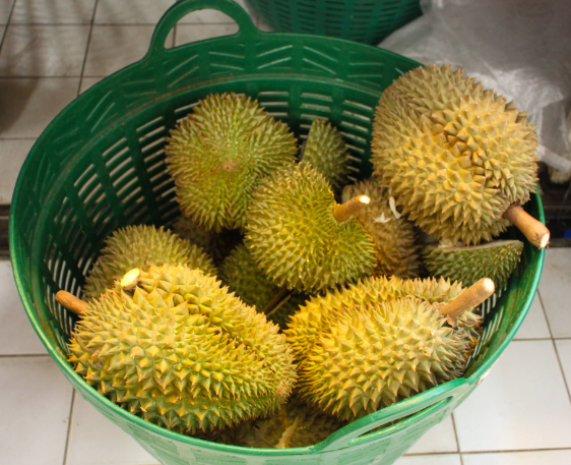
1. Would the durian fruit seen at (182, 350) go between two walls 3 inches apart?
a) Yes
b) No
b)
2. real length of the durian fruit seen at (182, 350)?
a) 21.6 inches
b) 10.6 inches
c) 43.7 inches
b)
